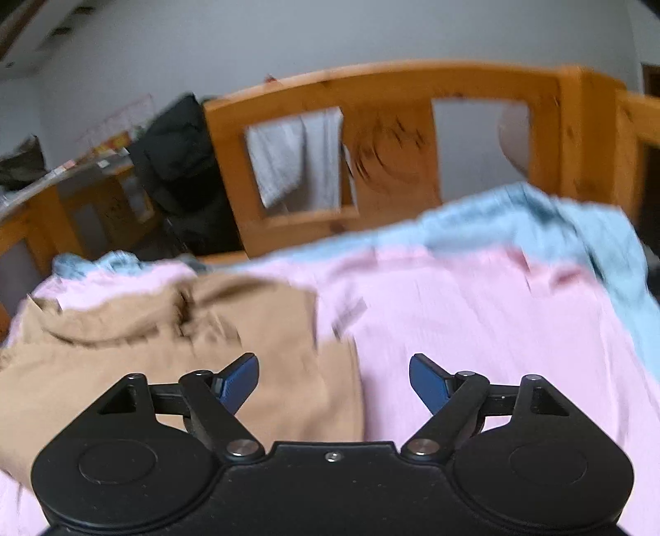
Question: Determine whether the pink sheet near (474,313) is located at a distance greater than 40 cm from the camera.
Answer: no

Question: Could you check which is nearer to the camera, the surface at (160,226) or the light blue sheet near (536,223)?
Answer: the light blue sheet near (536,223)

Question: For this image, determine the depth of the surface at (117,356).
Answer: about 26.2 cm

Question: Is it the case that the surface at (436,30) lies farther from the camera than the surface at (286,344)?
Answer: yes

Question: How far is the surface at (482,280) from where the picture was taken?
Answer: about 31.6 cm

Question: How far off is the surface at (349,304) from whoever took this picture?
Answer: about 32.5 cm

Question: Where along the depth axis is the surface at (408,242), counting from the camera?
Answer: about 38.0 cm

